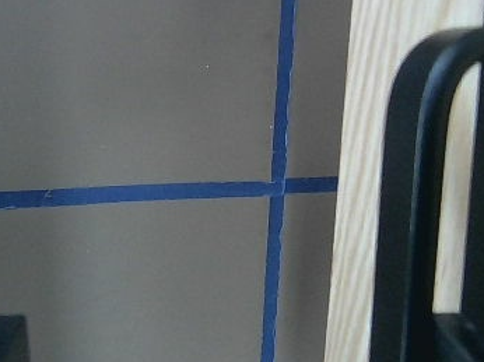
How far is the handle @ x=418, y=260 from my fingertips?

approx 0.05 m

